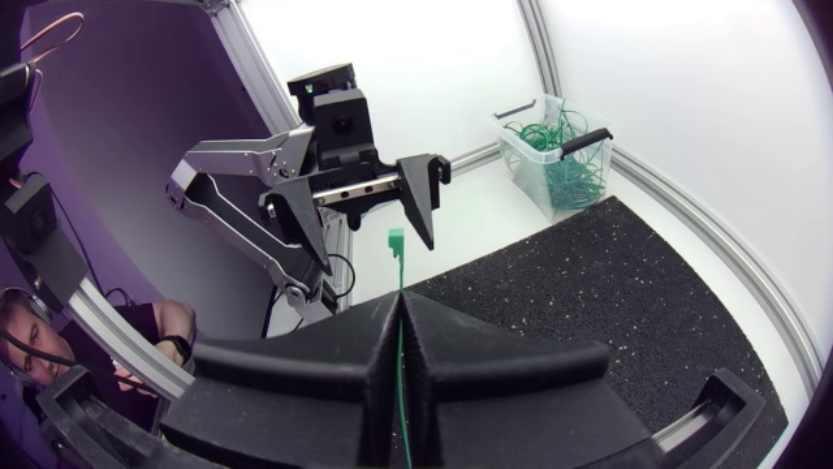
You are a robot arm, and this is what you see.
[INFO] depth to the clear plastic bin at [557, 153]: 41.1 cm
